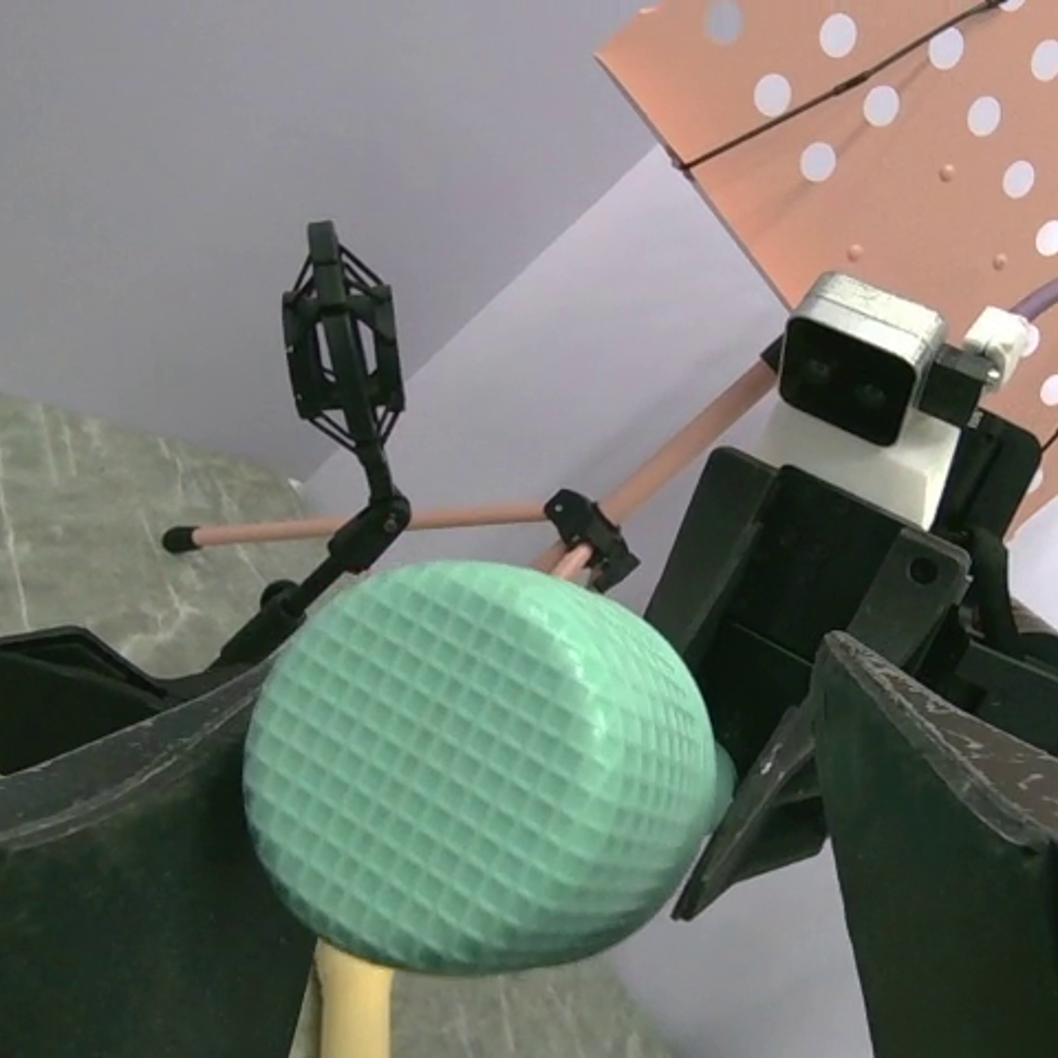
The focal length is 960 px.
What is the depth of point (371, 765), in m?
0.086
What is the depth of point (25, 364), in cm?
67.0
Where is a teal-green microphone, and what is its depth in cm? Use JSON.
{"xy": [490, 776], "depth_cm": 8.3}
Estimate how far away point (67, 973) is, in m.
0.070
